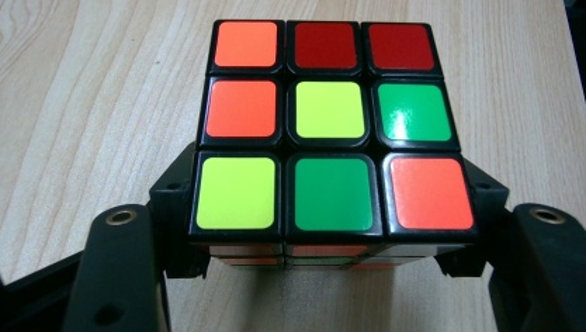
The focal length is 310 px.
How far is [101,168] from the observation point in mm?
121

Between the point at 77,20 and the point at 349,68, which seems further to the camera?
the point at 77,20

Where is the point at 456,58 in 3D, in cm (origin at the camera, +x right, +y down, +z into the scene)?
(7.9, -5.2, 14.8)

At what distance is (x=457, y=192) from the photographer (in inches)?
2.48

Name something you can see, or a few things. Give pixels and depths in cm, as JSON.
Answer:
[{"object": "cube", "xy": [325, 127], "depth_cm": 6.9}]

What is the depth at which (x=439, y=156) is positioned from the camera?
66 millimetres

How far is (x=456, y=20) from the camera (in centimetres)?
15.8

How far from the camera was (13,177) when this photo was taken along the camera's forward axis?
0.119 metres

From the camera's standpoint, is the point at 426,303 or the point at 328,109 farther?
the point at 426,303

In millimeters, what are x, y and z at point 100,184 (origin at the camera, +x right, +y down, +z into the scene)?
(-75, 7, 118)

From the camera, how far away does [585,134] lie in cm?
13.2

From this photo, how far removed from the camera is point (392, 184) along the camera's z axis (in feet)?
0.207

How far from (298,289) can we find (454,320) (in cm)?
5.3

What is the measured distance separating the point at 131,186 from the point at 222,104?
7.0cm

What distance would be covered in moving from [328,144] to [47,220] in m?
0.112

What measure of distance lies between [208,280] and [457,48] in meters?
0.154

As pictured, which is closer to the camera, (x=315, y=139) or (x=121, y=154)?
(x=315, y=139)

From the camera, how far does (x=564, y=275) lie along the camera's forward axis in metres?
0.053
